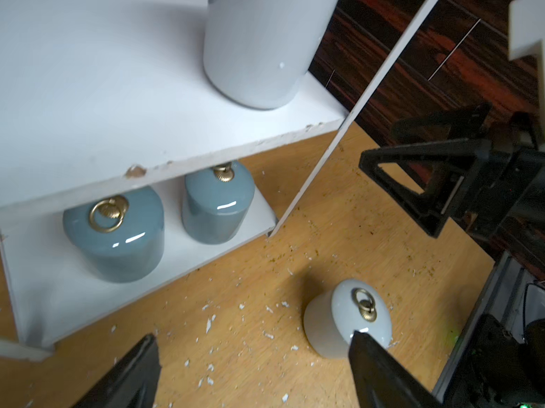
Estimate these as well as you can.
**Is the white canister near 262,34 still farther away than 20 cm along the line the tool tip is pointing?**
No.

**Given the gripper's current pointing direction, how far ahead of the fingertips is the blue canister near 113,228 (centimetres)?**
9.4

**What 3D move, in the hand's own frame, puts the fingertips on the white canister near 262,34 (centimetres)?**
0.6 to the right, 11.1 up, 9.7 forward

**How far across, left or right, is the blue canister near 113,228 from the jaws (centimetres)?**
10.6 to the left

